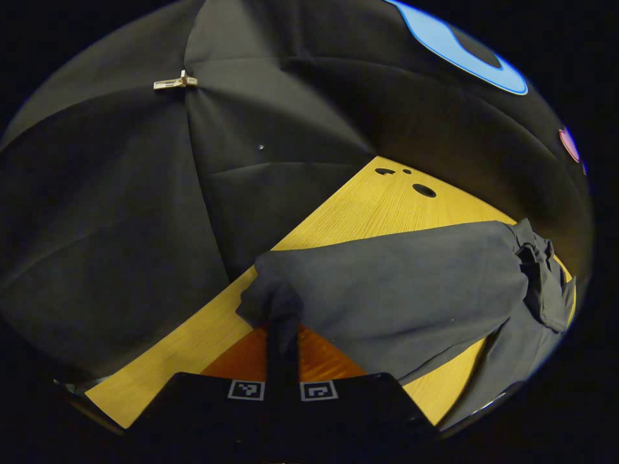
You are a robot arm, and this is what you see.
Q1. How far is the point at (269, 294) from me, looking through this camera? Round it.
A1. Looking through the camera, the point at (269, 294) is about 0.16 meters away.

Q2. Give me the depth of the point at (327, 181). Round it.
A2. The estimated depth of the point at (327, 181) from the camera is 0.55 meters.

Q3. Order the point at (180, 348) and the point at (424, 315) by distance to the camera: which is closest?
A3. Between the point at (180, 348) and the point at (424, 315), the one that comes first in depth is the point at (180, 348).

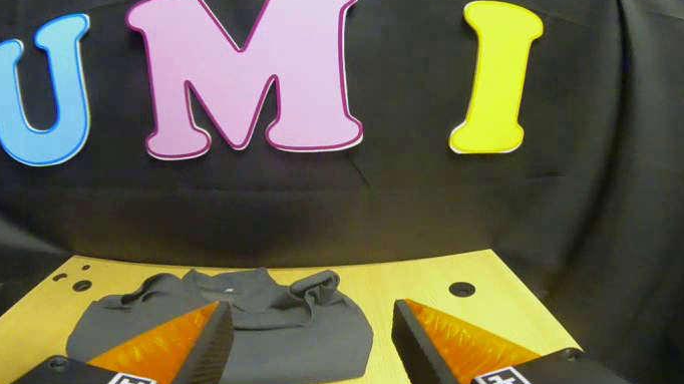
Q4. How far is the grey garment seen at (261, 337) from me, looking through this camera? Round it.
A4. Looking through the camera, the grey garment seen at (261, 337) is about 0.48 meters away.

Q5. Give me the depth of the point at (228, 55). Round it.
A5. The estimated depth of the point at (228, 55) from the camera is 0.41 meters.

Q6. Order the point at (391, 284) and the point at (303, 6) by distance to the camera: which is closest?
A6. Between the point at (391, 284) and the point at (303, 6), the one that comes first in depth is the point at (303, 6).

